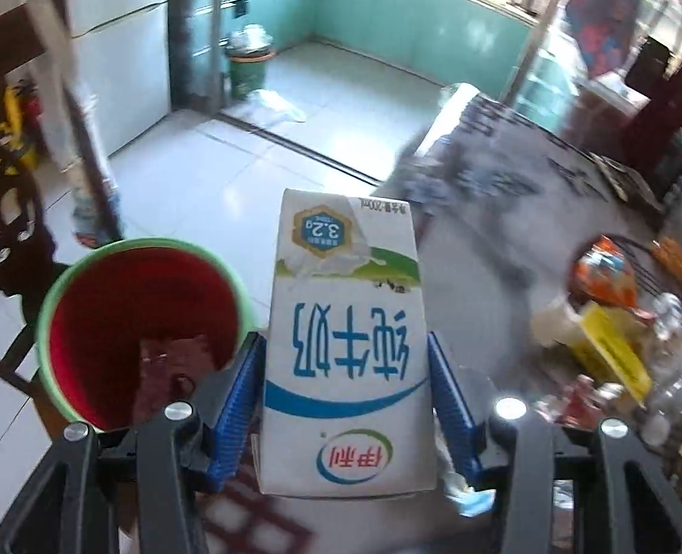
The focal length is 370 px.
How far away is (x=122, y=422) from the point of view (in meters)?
0.411

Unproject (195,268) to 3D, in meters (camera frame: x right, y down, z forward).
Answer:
(-0.172, -0.008, 0.409)

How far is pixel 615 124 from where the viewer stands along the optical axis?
0.845 metres

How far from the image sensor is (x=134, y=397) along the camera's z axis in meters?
0.449

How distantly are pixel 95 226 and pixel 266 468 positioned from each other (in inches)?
24.64

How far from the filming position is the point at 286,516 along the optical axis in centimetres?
20.1

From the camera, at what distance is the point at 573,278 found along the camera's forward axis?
1.239ft

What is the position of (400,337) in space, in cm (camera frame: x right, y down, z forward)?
(1.9, 1.9, 11.4)

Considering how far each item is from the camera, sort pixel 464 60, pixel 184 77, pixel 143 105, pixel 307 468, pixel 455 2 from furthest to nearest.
pixel 464 60 → pixel 455 2 → pixel 184 77 → pixel 143 105 → pixel 307 468

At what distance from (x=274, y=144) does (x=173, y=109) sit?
639 millimetres

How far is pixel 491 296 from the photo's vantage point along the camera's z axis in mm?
337

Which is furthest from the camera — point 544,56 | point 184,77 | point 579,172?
point 184,77

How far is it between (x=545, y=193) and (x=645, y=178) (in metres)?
0.894

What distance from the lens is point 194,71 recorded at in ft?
4.966

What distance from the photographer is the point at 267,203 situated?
137.0cm

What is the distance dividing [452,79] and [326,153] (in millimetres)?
1407

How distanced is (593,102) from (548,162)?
69.4 cm

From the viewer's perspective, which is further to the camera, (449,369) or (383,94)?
(383,94)

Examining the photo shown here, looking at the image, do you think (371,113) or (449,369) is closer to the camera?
(449,369)

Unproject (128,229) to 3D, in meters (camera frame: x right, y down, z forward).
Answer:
(-0.782, -0.158, 1.176)

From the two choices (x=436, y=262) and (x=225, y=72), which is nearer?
(x=436, y=262)

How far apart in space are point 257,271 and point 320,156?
0.685m

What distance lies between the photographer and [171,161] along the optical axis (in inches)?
55.64
